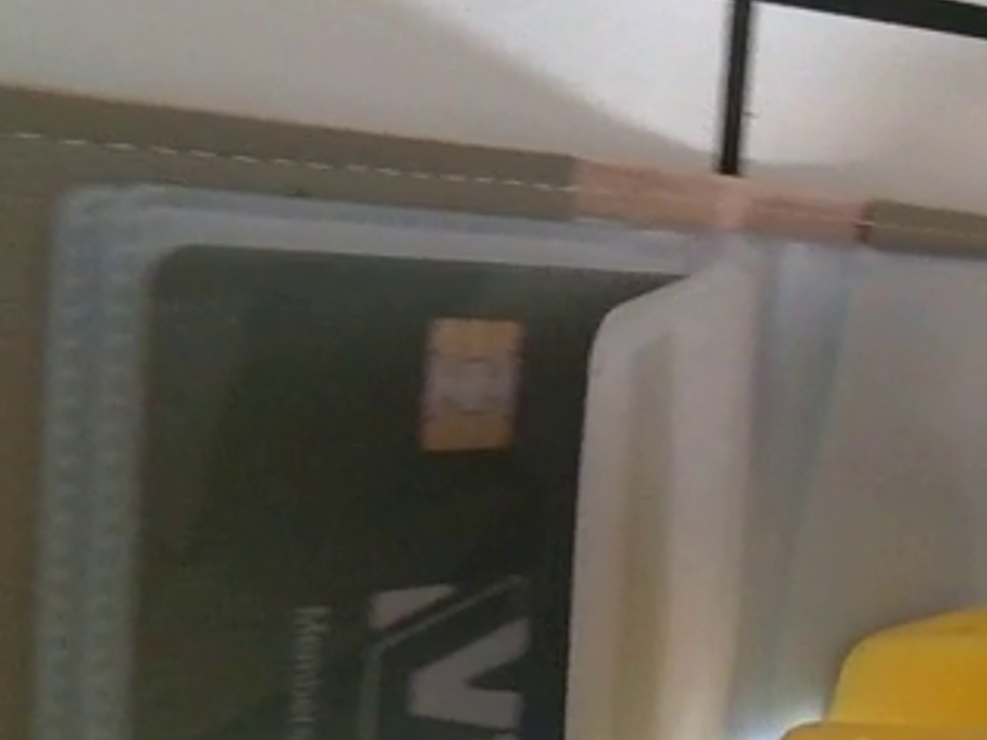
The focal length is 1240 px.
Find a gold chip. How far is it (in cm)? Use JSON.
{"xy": [473, 382], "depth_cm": 10.6}
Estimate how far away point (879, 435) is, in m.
0.150
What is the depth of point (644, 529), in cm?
12.0
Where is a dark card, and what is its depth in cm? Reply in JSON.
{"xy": [292, 594], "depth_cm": 10.0}
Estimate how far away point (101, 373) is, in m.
0.086
